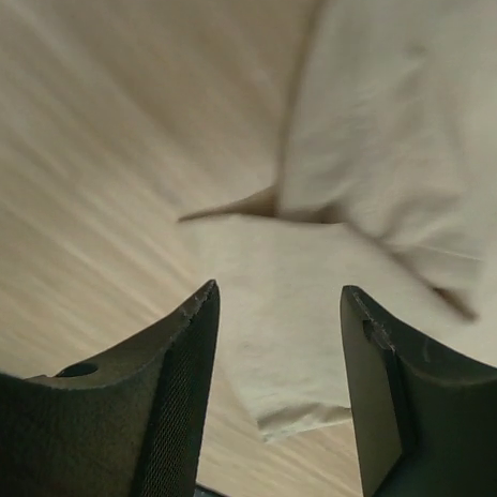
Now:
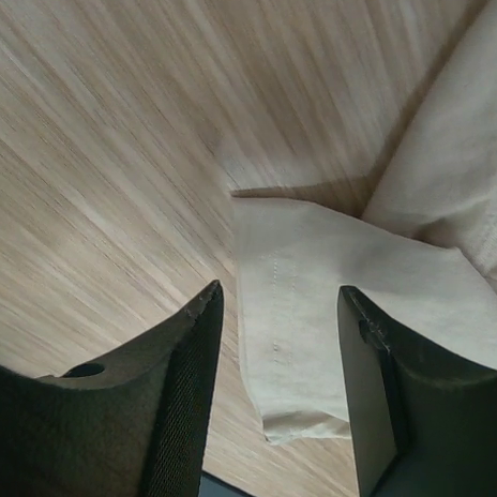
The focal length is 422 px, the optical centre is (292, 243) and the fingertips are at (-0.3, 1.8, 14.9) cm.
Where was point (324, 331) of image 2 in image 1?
[278, 320]
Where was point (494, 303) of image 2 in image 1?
[389, 261]
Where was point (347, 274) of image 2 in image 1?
[277, 263]
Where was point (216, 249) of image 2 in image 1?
[176, 266]
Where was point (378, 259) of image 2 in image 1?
[294, 245]
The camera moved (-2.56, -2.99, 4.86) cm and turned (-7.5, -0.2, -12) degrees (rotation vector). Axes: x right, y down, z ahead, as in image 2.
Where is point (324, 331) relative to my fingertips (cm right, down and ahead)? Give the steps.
In image 1: (278, 320)
Lens distortion: small
Corrected for the turn = (278, 320) rotated by (7.5, 0.2, 12) degrees = (270, 260)
Shift in y = 260 − 331 = -71 px
Pixels from centre = 260 − 243 = 17 px
Depth = (focal length × move down − pixels from centre × move ahead) ÷ shift = (422 × (-2.99) − 17 × 4.86) ÷ (-71) = (-1261.78 − 82.62) ÷ (-71) = -1344.4 ÷ (-71) = 18.9 cm
Right of the camera = (x − centre x) × depth ÷ focal length = (324 − 292) × 18.9 ÷ 422 = 1.4 cm
Down from the camera = (y − centre y) × depth ÷ focal length = (331 − 243) × 18.9 ÷ 422 = 3.9 cm
Offset = (right, down, depth) − fingertips = (1.4, 3.9, 18.9) − (-0.3, 1.8, 14.9) = (1.7, 2.1, 4.0) cm
Between the fingers? no
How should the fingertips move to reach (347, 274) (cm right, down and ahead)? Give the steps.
In image 1: (277, 263)
Lens distortion: small
Corrected for the turn = (277, 263) rotated by (7.5, 0.2, 12) degrees = (280, 205)
Shift in y = 205 − 274 = -69 px
Pixels from centre = 205 − 243 = -38 px
Depth = (focal length × move down − pixels from centre × move ahead) ÷ shift = (422 × (-2.99) − (-38) × 4.86) ÷ (-69) = (-1261.78 − (-184.68)) ÷ (-69) = -1077.1 ÷ (-69) = 15.6 cm
Right of the camera = (x − centre x) × depth ÷ focal length = (347 − 292) × 15.6 ÷ 422 = 2.0 cm
Down from the camera = (y − centre y) × depth ÷ focal length = (274 − 243) × 15.6 ÷ 422 = 1.1 cm
Offset = (right, down, depth) − fingertips = (2.0, 1.1, 15.6) − (-0.3, 1.8, 14.9) = (2.3, -0.7, 0.7) cm
Between the fingers? maybe
